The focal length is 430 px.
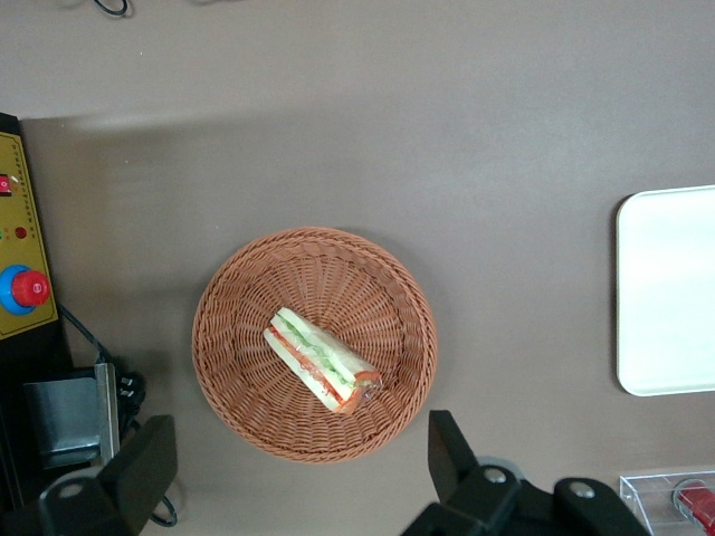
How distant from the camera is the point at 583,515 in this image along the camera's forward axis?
3.53 inches

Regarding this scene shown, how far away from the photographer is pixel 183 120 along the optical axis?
534mm

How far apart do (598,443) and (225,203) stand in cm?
59.1

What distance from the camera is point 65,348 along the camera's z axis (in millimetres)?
573

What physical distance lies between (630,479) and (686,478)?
74 mm

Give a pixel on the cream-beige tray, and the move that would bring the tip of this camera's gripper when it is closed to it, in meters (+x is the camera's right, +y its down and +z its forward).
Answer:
[669,290], offset (0.408, -0.030, 0.388)

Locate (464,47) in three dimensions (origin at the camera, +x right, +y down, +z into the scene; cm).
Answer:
(12.4, -27.1, 51.5)

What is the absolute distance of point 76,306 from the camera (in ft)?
1.872

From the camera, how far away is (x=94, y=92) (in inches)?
20.91

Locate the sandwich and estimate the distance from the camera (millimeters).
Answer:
(322, 361), 476 millimeters

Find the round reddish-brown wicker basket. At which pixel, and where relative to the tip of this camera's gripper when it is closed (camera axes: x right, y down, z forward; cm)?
[240, 392], offset (-14.2, 10.0, 39.3)

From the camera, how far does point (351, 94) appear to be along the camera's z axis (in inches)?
20.69

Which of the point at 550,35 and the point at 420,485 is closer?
the point at 550,35

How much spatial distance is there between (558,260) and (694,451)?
328 millimetres

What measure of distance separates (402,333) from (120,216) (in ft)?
1.289

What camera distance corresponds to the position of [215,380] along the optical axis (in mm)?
534

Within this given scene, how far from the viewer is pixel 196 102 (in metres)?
0.531

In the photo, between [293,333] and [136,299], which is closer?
[293,333]

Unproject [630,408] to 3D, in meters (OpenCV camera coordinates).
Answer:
(0.362, 0.180, 0.577)

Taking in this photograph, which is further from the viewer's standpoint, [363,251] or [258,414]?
[258,414]
